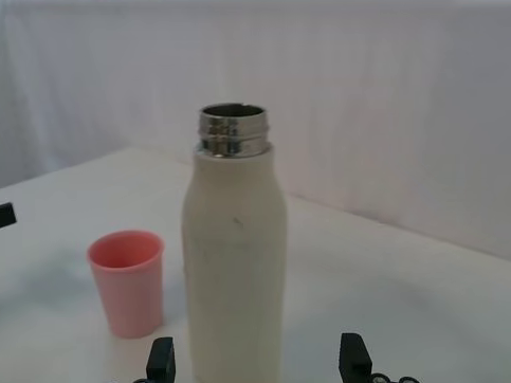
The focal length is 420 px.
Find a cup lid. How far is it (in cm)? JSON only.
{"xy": [127, 281], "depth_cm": 34.9}
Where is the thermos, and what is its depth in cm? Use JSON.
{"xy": [234, 281], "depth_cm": 25.1}
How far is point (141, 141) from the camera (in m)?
0.838
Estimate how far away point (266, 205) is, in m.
0.240
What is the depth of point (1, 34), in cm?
95.7
